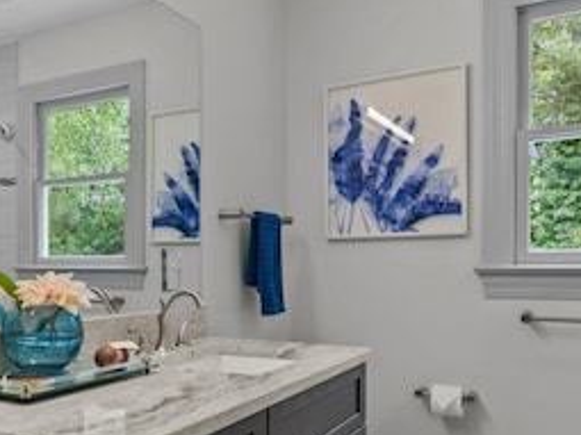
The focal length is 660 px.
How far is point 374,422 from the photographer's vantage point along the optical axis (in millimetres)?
2679

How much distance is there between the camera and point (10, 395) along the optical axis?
3.65 ft

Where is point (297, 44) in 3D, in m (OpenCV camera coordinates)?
(0.00, -0.72, 2.95)

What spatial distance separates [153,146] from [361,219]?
1076 millimetres

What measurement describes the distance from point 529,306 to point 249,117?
121 cm

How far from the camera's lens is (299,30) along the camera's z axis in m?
2.95

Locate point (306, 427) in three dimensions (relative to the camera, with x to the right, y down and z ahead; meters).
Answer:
(0.03, 0.50, 1.56)

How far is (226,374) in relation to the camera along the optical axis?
5.05 feet

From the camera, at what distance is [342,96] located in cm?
284

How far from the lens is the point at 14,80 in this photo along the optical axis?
143 cm

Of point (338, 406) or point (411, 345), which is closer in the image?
point (338, 406)

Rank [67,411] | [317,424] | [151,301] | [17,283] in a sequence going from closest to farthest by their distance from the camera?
1. [67,411]
2. [17,283]
3. [317,424]
4. [151,301]

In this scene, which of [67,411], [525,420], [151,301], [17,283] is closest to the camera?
[67,411]

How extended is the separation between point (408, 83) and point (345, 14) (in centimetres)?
42

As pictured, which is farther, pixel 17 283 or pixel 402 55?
pixel 402 55

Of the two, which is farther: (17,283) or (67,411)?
(17,283)

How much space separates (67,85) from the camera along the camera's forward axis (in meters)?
1.60

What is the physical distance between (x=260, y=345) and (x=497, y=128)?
1199 millimetres

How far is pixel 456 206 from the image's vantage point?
8.57 ft

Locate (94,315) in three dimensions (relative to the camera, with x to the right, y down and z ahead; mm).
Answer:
(-545, 271, 1754)

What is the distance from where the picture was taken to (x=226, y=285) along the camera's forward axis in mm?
2380

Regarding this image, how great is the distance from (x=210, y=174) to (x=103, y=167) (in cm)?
57

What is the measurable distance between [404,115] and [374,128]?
0.12m
